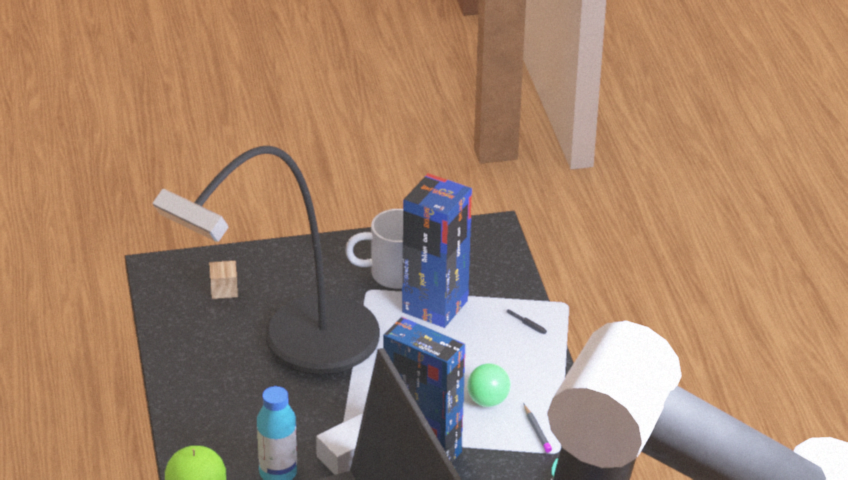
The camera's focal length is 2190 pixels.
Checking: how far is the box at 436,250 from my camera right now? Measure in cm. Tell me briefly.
Looks like 289 cm.
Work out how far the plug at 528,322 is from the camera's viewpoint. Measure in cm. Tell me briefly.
297 cm, roughly.
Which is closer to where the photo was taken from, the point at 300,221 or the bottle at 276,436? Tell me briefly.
Pretty sure it's the bottle at 276,436.
